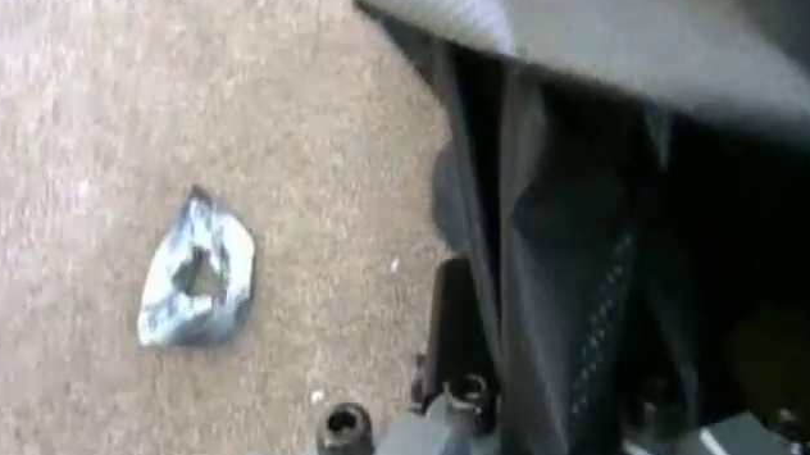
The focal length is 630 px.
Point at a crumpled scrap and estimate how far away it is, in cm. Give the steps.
Pixel: (199, 272)
Endpoints: (150, 261), (253, 286)
Size in the image = sqrt((253 - 150)^2 + (286 - 261)^2) = 106 px
Physical size ≈ 5.0 cm
Distance = focal length * physical size / size in the image = 630 * 5.0 / 106 = 29.7 cm
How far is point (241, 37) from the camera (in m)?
0.34
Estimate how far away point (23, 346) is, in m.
0.29
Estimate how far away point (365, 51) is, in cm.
35.8
